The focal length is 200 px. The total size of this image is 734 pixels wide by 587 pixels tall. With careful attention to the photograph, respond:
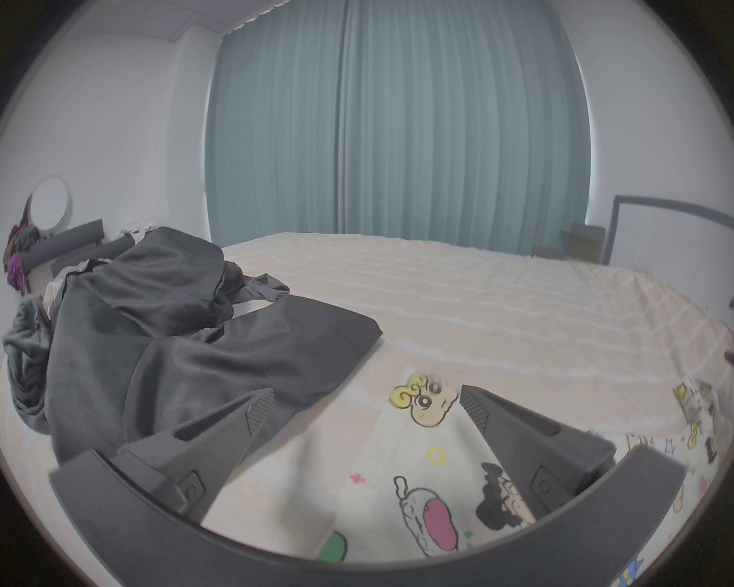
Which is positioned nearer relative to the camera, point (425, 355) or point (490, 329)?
point (425, 355)

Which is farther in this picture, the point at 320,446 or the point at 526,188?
the point at 526,188

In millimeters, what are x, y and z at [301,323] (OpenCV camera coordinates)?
(-56, 26, 164)

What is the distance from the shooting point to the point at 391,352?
0.198 metres

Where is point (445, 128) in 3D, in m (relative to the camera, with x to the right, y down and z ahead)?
(0.489, -1.014, 0.947)

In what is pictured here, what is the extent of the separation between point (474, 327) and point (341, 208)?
1.300 m

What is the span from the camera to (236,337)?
0.146 metres

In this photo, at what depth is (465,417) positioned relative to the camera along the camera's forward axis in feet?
0.385

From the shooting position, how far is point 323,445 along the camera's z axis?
0.353 feet

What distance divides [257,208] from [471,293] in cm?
187.1

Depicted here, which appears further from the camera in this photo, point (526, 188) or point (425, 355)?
point (526, 188)

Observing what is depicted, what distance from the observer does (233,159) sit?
1.413 metres

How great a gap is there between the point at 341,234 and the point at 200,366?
0.985 meters

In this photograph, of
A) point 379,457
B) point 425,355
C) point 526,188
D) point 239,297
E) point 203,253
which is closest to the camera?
point 379,457

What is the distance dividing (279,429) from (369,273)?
369 millimetres

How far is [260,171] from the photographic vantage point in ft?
4.635

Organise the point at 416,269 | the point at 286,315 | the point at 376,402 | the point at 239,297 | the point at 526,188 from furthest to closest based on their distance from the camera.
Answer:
the point at 526,188, the point at 416,269, the point at 239,297, the point at 286,315, the point at 376,402

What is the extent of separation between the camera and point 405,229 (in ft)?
4.204

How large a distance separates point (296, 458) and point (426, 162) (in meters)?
1.406

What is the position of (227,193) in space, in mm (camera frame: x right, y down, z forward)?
(-1370, -985, 1575)

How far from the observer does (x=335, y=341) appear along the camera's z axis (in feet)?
0.541

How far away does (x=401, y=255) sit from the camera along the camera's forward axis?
61.5 centimetres

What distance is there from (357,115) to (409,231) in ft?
2.916
